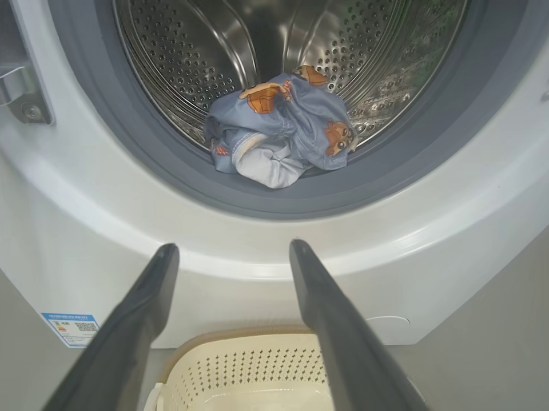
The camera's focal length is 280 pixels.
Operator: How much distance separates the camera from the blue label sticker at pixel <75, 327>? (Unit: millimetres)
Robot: Looks like 381 millimetres.
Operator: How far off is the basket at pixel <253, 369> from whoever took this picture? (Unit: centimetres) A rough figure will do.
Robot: 40 centimetres, roughly.
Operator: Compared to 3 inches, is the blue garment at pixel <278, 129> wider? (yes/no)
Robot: Yes.
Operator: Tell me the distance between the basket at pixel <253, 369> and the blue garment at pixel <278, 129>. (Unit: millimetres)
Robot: roughly 339 millimetres
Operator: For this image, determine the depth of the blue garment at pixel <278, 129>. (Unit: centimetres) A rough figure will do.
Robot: The camera is 28 centimetres from the blue garment at pixel <278, 129>.
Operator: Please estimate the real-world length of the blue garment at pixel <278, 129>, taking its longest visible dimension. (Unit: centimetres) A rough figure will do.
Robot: It measures roughly 15 centimetres.
